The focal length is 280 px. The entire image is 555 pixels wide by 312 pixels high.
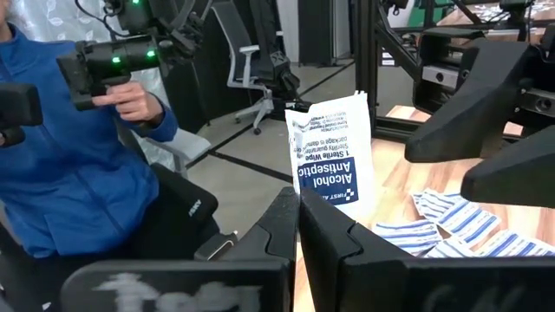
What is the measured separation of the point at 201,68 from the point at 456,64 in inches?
112.88

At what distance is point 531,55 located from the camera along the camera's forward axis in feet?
0.446

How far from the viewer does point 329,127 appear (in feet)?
0.361

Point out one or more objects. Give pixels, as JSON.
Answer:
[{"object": "blue sleeve", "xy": [162, 127]}]

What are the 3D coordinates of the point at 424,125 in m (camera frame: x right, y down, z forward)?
(0.064, -0.012, 0.120)

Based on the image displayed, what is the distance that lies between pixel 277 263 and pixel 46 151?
30.16 inches

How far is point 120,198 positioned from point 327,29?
346.0cm

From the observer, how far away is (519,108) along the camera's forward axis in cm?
14.4

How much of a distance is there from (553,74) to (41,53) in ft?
2.627

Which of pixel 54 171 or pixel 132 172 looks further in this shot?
pixel 132 172

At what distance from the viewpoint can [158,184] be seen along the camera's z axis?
0.875 meters

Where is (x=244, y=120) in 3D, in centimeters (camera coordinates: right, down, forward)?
(-34.4, -34.2, 302.7)

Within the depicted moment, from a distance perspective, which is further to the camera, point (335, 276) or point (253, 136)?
point (253, 136)

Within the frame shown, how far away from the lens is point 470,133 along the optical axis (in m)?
0.130

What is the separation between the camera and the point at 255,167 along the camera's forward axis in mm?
2198

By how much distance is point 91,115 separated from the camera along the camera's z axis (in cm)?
65.6

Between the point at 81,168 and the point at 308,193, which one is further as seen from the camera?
the point at 81,168

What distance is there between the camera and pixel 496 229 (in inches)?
14.42
